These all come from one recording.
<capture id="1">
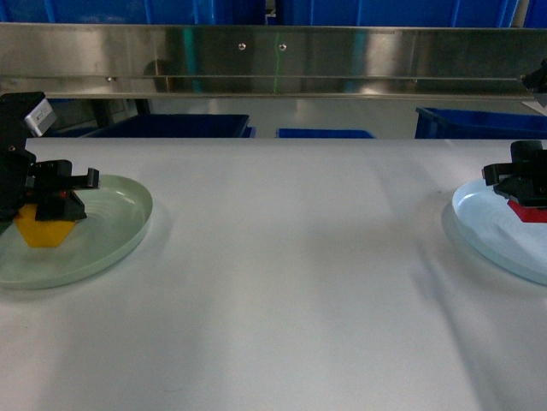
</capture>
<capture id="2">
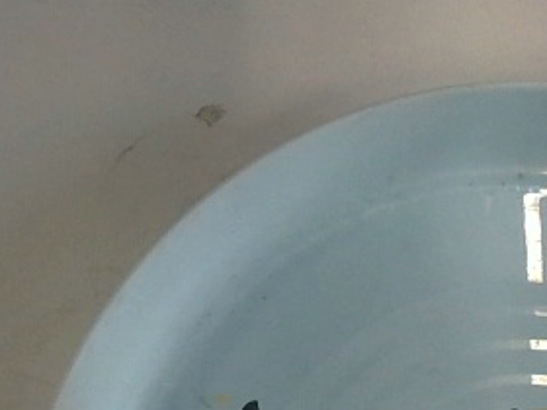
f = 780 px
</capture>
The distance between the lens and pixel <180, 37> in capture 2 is 18.2 cm.
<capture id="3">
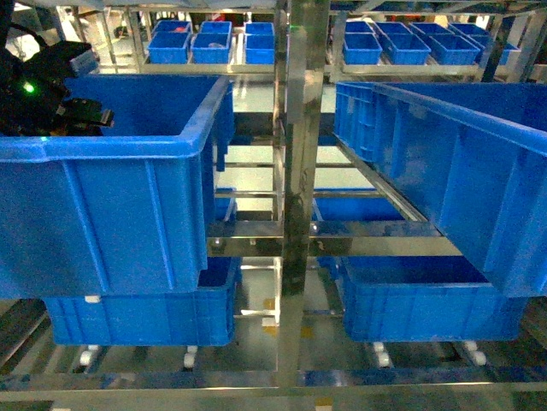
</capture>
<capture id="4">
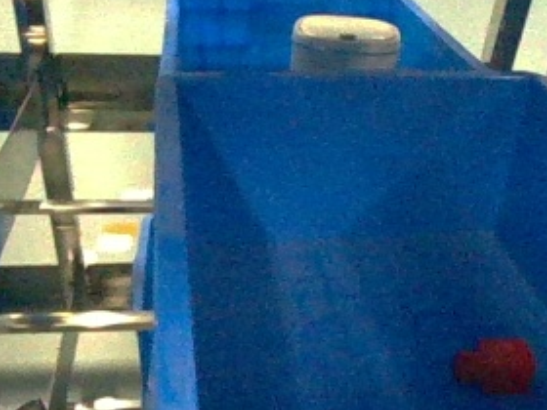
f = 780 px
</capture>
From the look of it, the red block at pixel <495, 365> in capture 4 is 57.9 cm from the camera.
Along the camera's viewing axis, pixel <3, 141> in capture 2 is 17.3 cm out.
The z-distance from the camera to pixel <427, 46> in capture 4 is 94.7 cm.
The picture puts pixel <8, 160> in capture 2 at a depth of 17.2 cm.
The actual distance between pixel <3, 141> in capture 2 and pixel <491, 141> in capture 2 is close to 10.4 cm.
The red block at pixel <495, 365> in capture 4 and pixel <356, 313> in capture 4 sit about 14.0 cm from each other.
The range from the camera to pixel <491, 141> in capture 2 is 15.8 cm.
